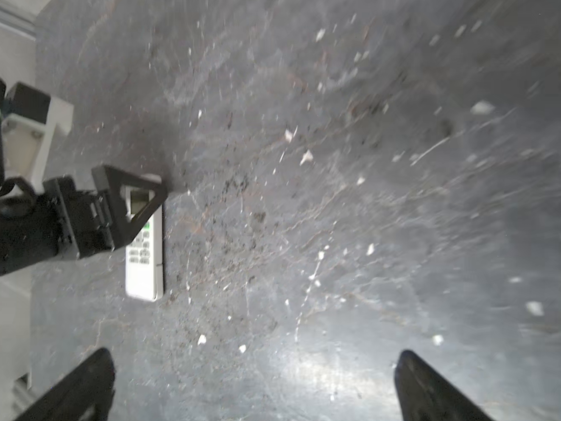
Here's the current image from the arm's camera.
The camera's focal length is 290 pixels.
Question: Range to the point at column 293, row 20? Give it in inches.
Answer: I'd say 9.3 inches.

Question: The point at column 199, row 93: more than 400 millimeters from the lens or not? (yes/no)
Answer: No.

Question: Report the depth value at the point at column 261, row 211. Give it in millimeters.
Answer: Roughly 252 millimeters.

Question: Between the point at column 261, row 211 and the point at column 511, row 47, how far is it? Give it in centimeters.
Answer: I'd say 19.0 centimeters.

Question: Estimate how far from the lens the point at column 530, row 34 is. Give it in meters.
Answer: Estimated at 0.164 meters.

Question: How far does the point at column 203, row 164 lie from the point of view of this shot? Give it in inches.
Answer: It's roughly 11.3 inches from the lens.

